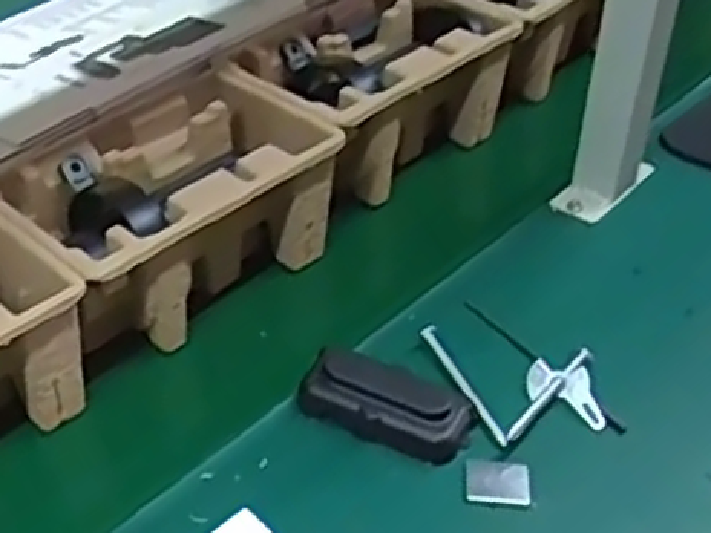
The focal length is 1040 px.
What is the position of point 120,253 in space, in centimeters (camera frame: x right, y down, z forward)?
(-14.5, -0.8, 63.5)

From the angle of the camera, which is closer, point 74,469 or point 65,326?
point 65,326

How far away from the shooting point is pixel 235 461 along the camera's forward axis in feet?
2.090

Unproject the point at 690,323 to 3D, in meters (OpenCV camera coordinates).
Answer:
(0.253, 0.044, 0.821)

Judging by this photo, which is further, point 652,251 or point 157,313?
point 652,251

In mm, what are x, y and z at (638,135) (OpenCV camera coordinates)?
(215, -100, 825)

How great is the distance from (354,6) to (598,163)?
0.253 m

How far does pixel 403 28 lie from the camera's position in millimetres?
930

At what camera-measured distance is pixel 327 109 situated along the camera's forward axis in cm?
78.6

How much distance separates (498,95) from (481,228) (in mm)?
123

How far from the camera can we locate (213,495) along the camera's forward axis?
2.038ft

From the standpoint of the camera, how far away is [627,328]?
844mm

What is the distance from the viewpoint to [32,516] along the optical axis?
665 mm

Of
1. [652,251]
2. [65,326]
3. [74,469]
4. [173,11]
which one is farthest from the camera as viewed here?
[173,11]

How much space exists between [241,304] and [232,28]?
25.2cm

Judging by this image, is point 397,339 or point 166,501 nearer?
point 166,501

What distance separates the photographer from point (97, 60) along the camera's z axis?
2.784ft

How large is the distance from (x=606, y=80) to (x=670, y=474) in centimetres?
32.6

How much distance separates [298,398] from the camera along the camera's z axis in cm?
67.4

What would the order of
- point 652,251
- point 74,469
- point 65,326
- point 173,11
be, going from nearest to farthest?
point 65,326 < point 74,469 < point 652,251 < point 173,11

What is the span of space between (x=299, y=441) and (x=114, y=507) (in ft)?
0.470

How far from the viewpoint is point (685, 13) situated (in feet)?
4.353

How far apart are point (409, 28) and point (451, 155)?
11.9 cm
